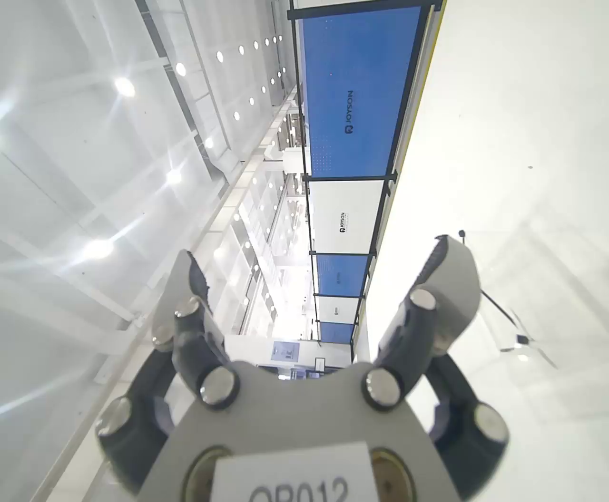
distance from camera to the spot at column 260, row 72?
I'd estimate 5.08 meters.
Estimate the distance that separates the spot at column 400, row 259 and the spot at column 75, row 241.
roughly 3.26 meters
Report the depth value at the spot at column 75, row 241.
Looks like 2.23 meters.
From the camera's point of view, which is nearer: the spot at column 281, row 23 or the spot at column 400, row 259?
Pretty sure it's the spot at column 400, row 259.
